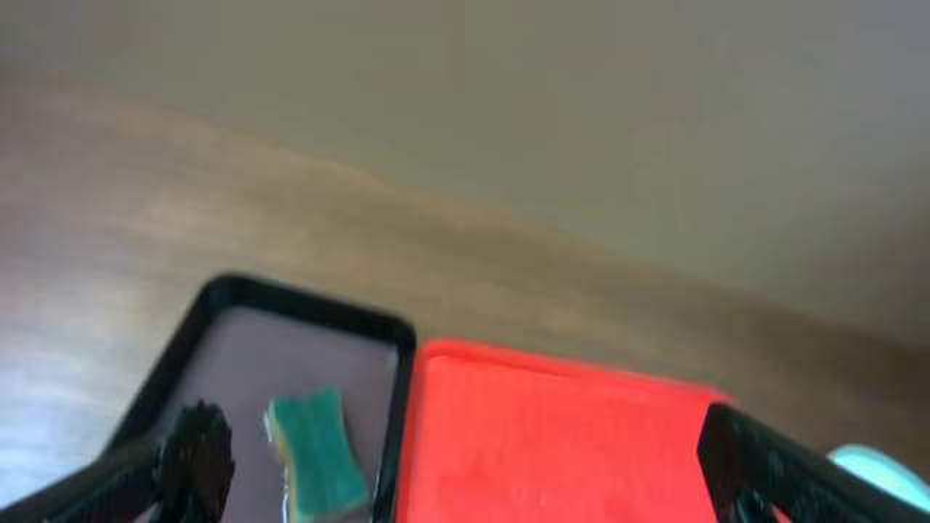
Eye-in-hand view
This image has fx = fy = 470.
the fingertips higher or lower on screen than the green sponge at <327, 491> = higher
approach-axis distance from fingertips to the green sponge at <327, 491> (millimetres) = 147
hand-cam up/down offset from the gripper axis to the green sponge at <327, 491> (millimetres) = 208 down
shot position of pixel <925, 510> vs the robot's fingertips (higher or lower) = lower
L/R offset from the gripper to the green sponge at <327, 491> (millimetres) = 95 left
